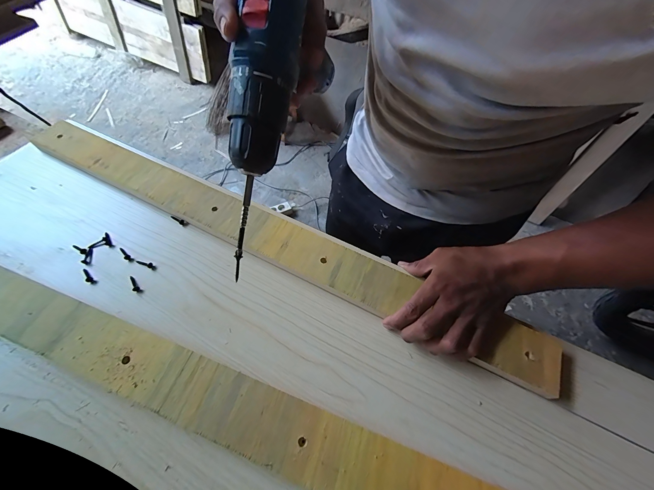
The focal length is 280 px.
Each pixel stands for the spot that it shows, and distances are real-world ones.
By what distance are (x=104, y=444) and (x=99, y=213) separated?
11.47 inches

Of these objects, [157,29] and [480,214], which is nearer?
[480,214]

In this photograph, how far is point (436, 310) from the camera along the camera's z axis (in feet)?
0.948

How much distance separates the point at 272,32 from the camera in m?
0.193

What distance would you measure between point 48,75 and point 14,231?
2.333 meters

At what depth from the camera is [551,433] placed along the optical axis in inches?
11.15

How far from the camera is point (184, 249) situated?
376 mm

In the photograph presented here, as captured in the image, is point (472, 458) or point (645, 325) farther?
point (645, 325)

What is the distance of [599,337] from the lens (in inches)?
44.09

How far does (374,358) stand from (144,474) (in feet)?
0.793

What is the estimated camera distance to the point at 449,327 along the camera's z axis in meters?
0.290

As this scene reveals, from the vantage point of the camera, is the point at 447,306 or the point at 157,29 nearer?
the point at 447,306

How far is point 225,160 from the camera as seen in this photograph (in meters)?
1.542

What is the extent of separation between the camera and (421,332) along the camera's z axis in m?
0.279

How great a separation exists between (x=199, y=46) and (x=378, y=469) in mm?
2175

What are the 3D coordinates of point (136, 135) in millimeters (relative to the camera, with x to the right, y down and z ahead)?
(-1104, -633, 1616)

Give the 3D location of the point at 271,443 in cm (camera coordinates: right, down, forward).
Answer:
(-5.1, 18.2, 25.4)

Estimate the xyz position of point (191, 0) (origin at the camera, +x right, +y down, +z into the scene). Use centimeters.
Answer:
(-74.1, -134.3, 152.7)

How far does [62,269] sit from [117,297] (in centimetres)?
8.7

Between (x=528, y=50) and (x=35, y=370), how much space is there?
521 millimetres

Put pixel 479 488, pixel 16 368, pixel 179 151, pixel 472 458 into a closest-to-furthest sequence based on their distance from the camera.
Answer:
1. pixel 479 488
2. pixel 472 458
3. pixel 16 368
4. pixel 179 151

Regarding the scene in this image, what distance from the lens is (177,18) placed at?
1.599 metres

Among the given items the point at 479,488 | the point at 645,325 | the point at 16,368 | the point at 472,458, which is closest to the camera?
the point at 479,488
